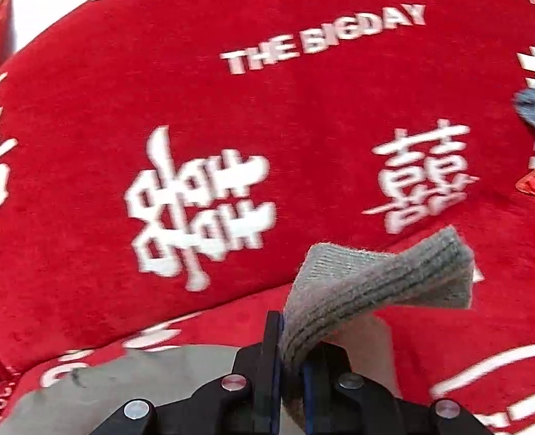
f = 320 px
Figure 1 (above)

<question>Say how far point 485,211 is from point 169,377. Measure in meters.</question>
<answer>0.507 meters</answer>
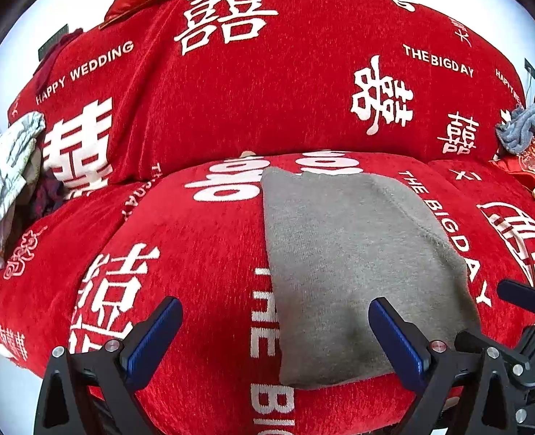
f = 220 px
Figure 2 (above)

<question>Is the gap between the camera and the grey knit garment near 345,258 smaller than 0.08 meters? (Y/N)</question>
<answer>N</answer>
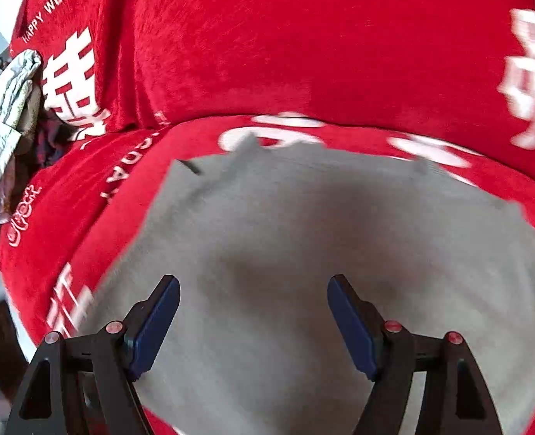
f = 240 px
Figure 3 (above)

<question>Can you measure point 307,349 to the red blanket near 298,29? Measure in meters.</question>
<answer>0.272 meters</answer>
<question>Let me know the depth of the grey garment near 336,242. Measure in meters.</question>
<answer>0.187 meters</answer>
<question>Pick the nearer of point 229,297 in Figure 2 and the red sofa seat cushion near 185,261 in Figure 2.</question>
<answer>point 229,297 in Figure 2</answer>
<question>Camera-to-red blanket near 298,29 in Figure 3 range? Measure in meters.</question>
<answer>0.176 meters</answer>
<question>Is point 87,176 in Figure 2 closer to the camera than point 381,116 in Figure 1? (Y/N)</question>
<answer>N</answer>
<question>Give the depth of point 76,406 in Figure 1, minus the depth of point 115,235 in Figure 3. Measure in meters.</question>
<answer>0.072 meters</answer>
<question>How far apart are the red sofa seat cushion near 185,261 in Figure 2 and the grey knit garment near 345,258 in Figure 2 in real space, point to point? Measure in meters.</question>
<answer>0.184 meters</answer>
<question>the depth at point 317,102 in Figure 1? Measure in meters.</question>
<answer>0.390 meters</answer>
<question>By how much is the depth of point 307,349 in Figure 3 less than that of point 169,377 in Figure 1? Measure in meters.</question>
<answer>0.185 meters</answer>
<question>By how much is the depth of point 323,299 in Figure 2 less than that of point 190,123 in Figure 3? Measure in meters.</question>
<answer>0.210 meters</answer>
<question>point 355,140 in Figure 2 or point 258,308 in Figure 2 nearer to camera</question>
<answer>point 258,308 in Figure 2</answer>
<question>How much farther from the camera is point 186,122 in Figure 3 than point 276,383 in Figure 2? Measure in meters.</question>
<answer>0.222 meters</answer>
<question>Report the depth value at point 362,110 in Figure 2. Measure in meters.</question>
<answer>0.445 meters</answer>
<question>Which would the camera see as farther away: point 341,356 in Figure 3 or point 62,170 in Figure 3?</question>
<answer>point 62,170 in Figure 3</answer>
